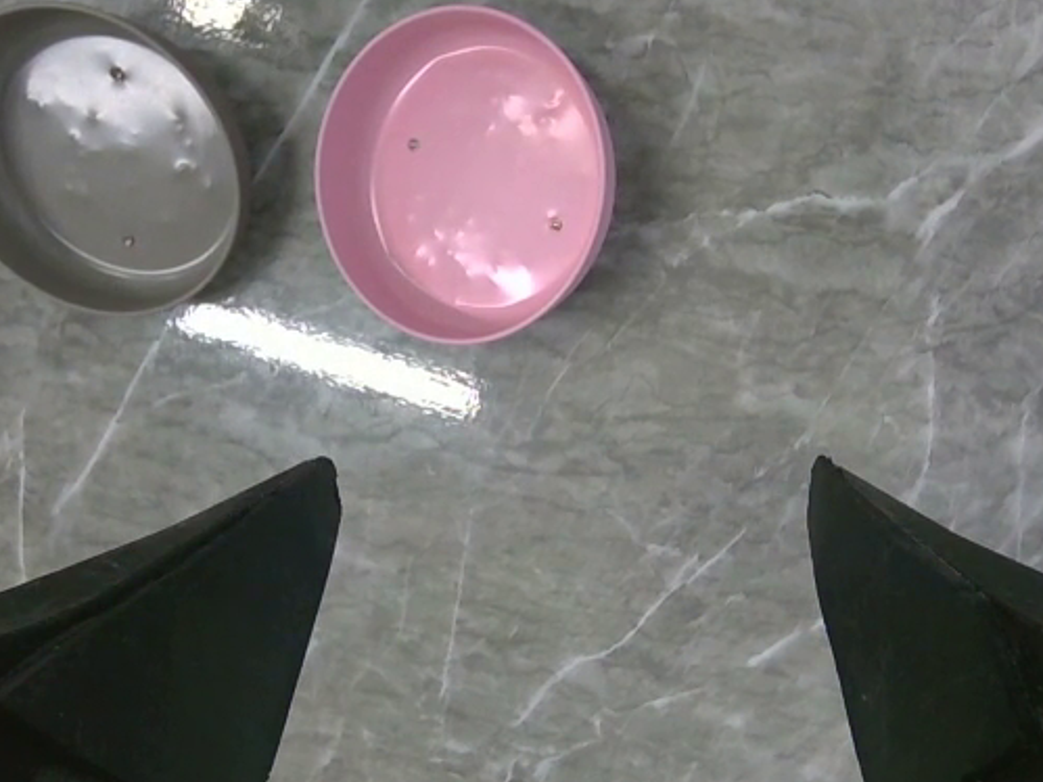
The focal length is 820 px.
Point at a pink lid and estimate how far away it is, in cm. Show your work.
Pixel: (462, 153)
Edges: (342, 269), (582, 80)
Apparent span = √((582 − 342)² + (269 − 80)²) = 305 px
True span ≈ 10.9 cm
Distance from the camera = focal length × true span / apparent span = 820 × 10.9 / 305 = 29.3 cm
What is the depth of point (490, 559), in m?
0.337
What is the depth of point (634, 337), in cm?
31.1
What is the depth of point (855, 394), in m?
0.302
